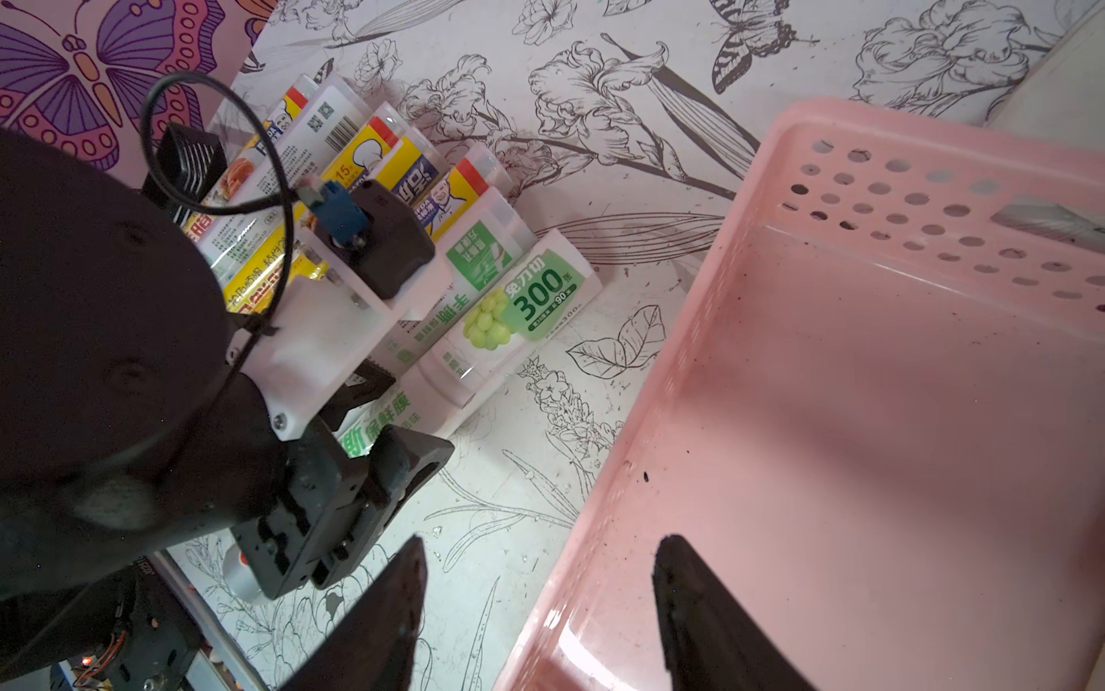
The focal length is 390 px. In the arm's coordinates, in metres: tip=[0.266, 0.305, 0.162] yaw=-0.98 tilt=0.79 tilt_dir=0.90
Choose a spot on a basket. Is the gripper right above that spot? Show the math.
Basket: at (898, 197)
Where the gripper would land: (594, 519)
Gap right in the image ≈ 0.140 m
Gap up in the image ≈ 0.130 m
Image right, in the arm's axes = (cos(yaw), sin(yaw)) = (cos(-0.98), sin(-0.98)) = (0.557, -0.830)
Image up, in the arm's axes = (-sin(yaw), cos(yaw)) = (0.830, 0.557)
Move = gap right × image right + gap up × image up = 0.140 × (0.557, -0.830) + 0.130 × (0.830, 0.557) = (0.186, -0.044) m
Goal = tip + move = (0.266, 0.305) + (0.186, -0.044) = (0.452, 0.261) m
Distance to move = √(0.186² + (-0.044)²) = 0.191 m
Lined up (within 0.02 m)? 0.191 ≥ 0.02, so no
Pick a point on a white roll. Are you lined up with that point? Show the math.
White roll: at (336, 127)
Where the gripper would land: (594, 519)
Gap right in the image ≈ -0.215 m
Gap up in the image ≈ 0.270 m
Image right, in the arm's axes = (cos(yaw), sin(yaw)) = (cos(-0.98), sin(-0.98)) = (0.557, -0.830)
Image up, in the arm's axes = (-sin(yaw), cos(yaw)) = (0.830, 0.557)
Move = gap right × image right + gap up × image up = -0.215 × (0.557, -0.830) + 0.270 × (0.830, 0.557) = (0.104, 0.329) m
Goal = tip + move = (0.266, 0.305) + (0.104, 0.329) = (0.370, 0.634) m
Distance to move = √(0.104² + 0.329²) = 0.345 m
Lined up (within 0.02 m)? 0.345 ≥ 0.02, so no
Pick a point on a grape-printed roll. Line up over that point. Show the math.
Grape-printed roll: at (514, 311)
Where the gripper would land: (594, 519)
Gap right in the image ≈ -0.050 m
Gap up in the image ≈ 0.100 m
Image right, in the arm's axes = (cos(yaw), sin(yaw)) = (cos(-0.98), sin(-0.98)) = (0.557, -0.830)
Image up, in the arm's axes = (-sin(yaw), cos(yaw)) = (0.830, 0.557)
Move = gap right × image right + gap up × image up = -0.050 × (0.557, -0.830) + 0.100 × (0.830, 0.557) = (0.055, 0.097) m
Goal = tip + move = (0.266, 0.305) + (0.055, 0.097) = (0.321, 0.402) m
Distance to move = √(0.055² + 0.097²) = 0.112 m
Lined up already (within 0.02 m)? 0.112 ≥ 0.02, so no
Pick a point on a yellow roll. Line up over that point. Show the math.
Yellow roll: at (412, 161)
Where the gripper would land: (594, 519)
Gap right in the image ≈ -0.139 m
Gap up in the image ≈ 0.225 m
Image right, in the arm's axes = (cos(yaw), sin(yaw)) = (cos(-0.98), sin(-0.98)) = (0.557, -0.830)
Image up, in the arm's axes = (-sin(yaw), cos(yaw)) = (0.830, 0.557)
Move = gap right × image right + gap up × image up = -0.139 × (0.557, -0.830) + 0.225 × (0.830, 0.557) = (0.109, 0.241) m
Goal = tip + move = (0.266, 0.305) + (0.109, 0.241) = (0.375, 0.546) m
Distance to move = √(0.109² + 0.241²) = 0.265 m
Lined up already (within 0.02 m)? 0.265 ≥ 0.02, so no
